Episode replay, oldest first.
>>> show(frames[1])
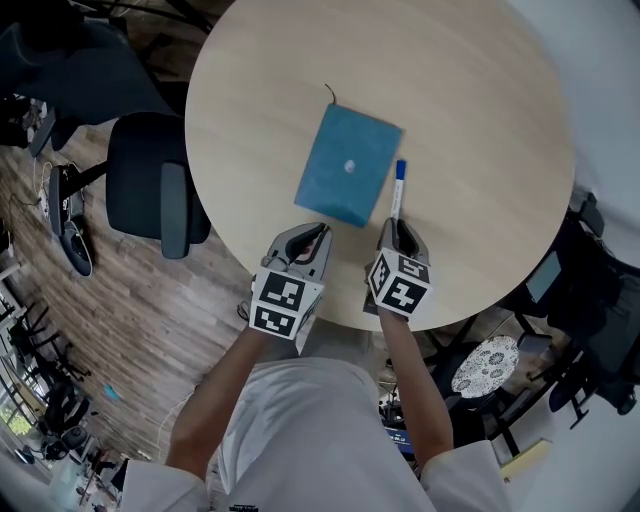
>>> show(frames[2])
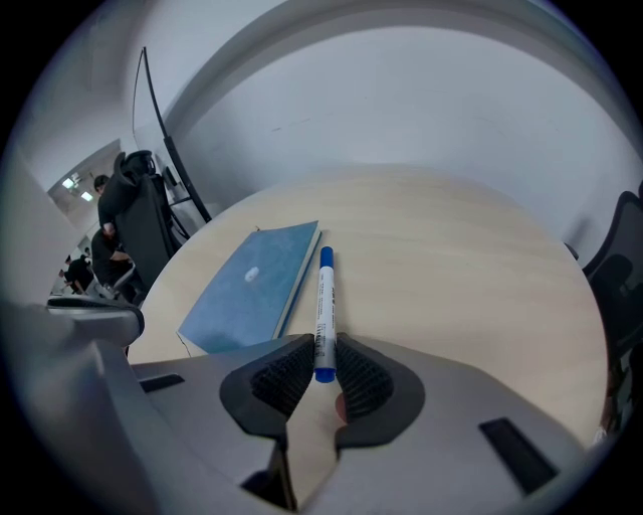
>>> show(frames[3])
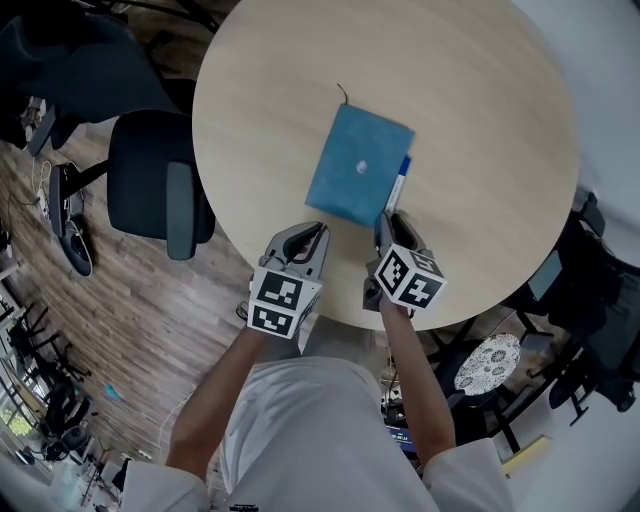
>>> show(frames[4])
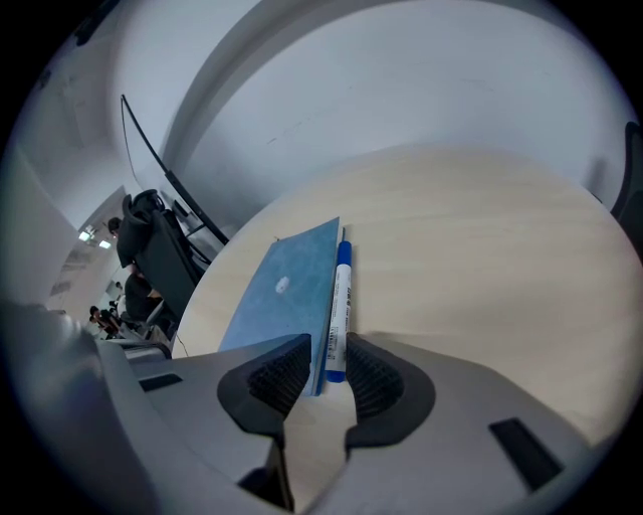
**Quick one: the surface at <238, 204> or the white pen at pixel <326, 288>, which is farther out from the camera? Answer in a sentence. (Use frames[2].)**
Between the white pen at pixel <326, 288> and the surface at <238, 204>, the more distant from the lens is the surface at <238, 204>.

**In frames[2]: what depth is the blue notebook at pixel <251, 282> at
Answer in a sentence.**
Judging by eye, the blue notebook at pixel <251, 282> is 7.2 inches from the camera.

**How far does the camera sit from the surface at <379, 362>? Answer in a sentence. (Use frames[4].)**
The surface at <379, 362> sits 2.6 inches from the camera.

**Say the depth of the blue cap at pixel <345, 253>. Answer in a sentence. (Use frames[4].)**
Looking through the camera, the blue cap at pixel <345, 253> is about 6.9 inches away.

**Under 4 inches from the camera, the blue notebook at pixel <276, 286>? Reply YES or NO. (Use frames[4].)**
NO.

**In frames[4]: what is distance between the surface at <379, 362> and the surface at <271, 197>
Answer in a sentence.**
The surface at <379, 362> and the surface at <271, 197> are 43.8 inches apart.

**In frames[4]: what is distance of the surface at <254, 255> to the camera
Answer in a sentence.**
From where the picture was taken, the surface at <254, 255> is about 12.5 inches away.

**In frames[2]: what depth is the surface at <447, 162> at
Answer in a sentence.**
The camera sees the surface at <447, 162> at a depth of 17.9 inches.

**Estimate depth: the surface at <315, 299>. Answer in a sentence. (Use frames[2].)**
Looking through the camera, the surface at <315, 299> is about 6.4 inches away.

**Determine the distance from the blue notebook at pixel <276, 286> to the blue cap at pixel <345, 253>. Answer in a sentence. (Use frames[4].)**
Taking depth into account, the blue notebook at pixel <276, 286> and the blue cap at pixel <345, 253> are 3.9 inches apart.

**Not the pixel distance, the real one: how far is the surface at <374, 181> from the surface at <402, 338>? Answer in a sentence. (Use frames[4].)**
The 3D distance between the surface at <374, 181> and the surface at <402, 338> comes to 12.9 inches.

